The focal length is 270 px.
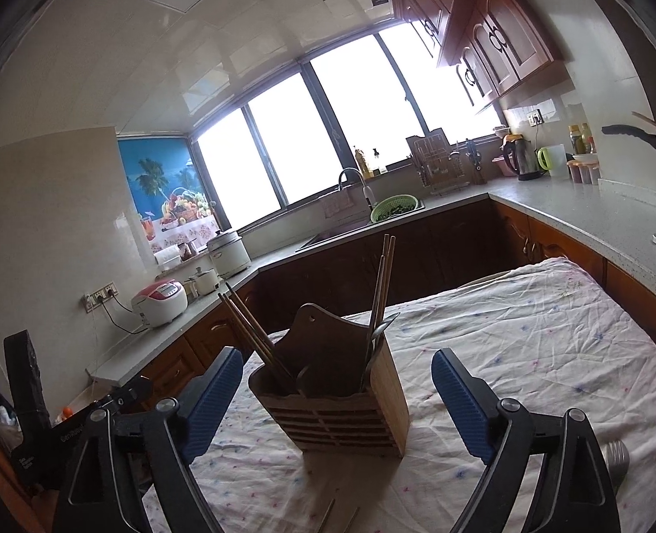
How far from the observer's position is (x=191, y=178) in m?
2.24

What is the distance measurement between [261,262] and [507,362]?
5.676 feet

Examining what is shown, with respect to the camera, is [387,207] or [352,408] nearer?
[352,408]

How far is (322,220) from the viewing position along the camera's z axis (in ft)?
6.71

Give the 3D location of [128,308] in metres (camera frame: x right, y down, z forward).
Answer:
(-1.215, 0.241, 1.282)

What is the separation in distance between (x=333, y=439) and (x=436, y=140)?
1.75 m

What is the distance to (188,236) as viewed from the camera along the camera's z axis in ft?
6.78

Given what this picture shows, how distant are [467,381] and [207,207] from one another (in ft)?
8.73

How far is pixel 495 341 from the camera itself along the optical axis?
34.1 cm

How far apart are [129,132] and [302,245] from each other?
1800mm

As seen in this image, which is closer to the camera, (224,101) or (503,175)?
(503,175)

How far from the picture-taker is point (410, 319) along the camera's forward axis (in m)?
0.51

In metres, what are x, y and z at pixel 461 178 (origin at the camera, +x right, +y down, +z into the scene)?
(0.839, -0.565, 1.478)

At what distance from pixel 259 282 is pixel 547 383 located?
1622 mm

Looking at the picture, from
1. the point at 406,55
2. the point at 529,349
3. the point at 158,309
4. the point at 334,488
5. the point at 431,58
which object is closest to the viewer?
the point at 334,488

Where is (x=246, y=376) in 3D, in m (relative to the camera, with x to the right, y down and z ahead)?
(-0.187, 0.248, 0.553)

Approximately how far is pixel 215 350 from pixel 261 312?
0.45 metres

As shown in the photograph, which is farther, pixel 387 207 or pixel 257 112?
pixel 257 112

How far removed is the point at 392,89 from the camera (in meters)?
1.72

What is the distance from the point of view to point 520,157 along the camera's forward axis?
3.444 feet

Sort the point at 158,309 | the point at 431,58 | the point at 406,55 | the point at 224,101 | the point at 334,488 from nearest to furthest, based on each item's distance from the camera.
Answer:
the point at 334,488, the point at 158,309, the point at 431,58, the point at 406,55, the point at 224,101

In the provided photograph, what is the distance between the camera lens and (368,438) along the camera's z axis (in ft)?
0.79

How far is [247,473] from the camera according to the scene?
27.8 cm
